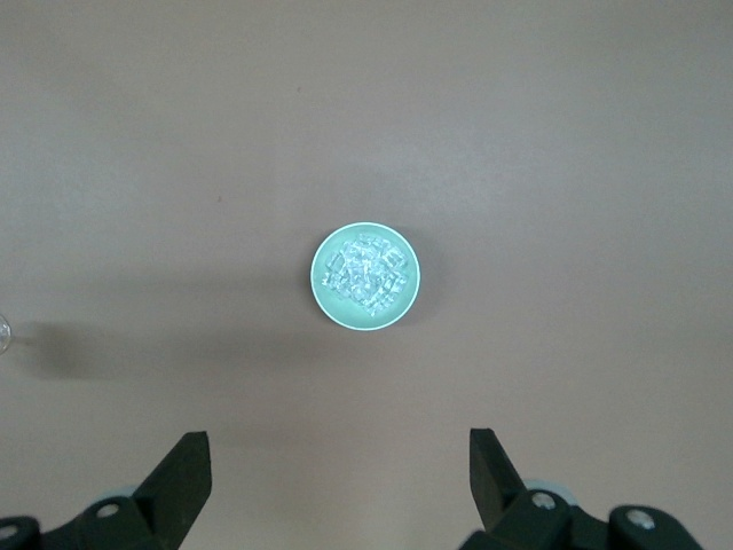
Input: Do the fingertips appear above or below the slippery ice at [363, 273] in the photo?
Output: below
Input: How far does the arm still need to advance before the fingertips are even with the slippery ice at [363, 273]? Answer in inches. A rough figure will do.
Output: 16
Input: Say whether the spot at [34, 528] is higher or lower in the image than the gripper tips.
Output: lower
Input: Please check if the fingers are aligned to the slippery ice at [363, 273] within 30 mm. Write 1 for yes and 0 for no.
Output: 1
